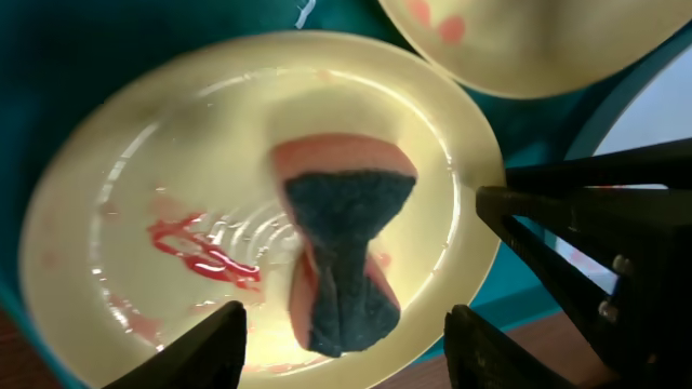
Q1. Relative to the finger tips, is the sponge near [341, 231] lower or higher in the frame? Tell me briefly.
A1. The sponge near [341, 231] is higher in the frame.

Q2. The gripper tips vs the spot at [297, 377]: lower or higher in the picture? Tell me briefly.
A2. The gripper tips are higher in the picture.

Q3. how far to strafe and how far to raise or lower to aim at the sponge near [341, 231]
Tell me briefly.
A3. Shift 1 mm left and 6 mm up.

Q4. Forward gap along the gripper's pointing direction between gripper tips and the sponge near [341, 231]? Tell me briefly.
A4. The sponge near [341, 231] is 35 mm ahead.

